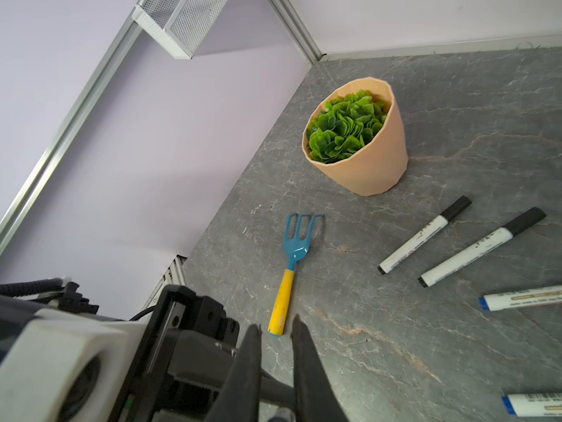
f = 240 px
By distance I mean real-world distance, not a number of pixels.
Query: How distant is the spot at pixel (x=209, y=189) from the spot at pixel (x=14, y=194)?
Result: Approx. 16.5 inches
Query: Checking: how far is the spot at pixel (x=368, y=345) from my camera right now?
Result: Approx. 12.4 inches
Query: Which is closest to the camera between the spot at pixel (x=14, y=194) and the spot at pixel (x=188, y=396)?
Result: The spot at pixel (x=188, y=396)
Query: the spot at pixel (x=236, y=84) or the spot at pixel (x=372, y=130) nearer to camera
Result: The spot at pixel (x=372, y=130)
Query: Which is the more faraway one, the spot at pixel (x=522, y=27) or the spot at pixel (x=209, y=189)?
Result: The spot at pixel (x=209, y=189)
